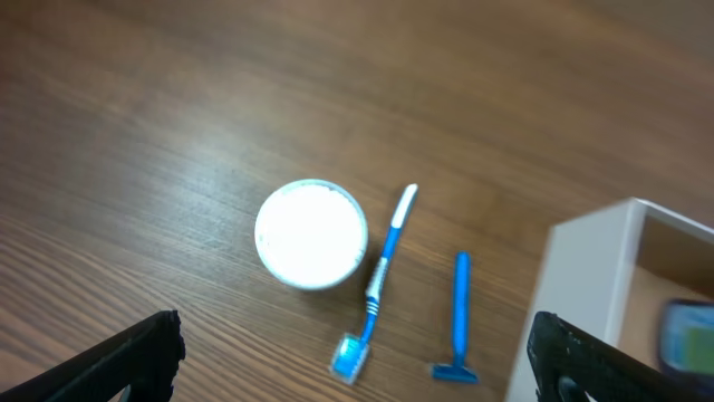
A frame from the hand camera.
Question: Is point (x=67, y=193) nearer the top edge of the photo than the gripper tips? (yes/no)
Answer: Yes.

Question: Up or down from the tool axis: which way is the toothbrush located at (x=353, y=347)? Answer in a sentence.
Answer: For pointing at the toothbrush located at (x=353, y=347), the required vertical shift in the tool frame is down.

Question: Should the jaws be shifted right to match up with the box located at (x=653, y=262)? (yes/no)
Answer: Yes

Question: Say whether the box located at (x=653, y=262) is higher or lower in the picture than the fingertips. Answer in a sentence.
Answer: In the picture, the box located at (x=653, y=262) appears higher than the fingertips.

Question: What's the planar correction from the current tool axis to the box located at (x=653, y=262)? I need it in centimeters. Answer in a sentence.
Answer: To line the gripper up with the box located at (x=653, y=262) in its own frame, it should move 28.7 cm to the right and 13.3 cm down.

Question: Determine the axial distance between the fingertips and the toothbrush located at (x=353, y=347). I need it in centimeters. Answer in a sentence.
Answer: In the pointing direction, the distance still to close between the jaws and the toothbrush located at (x=353, y=347) is 15.3 cm.

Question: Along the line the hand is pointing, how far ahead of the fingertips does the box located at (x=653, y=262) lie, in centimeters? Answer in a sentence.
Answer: The box located at (x=653, y=262) lies ahead of the gripper tips, along the gripper axis, by 21.6 cm.

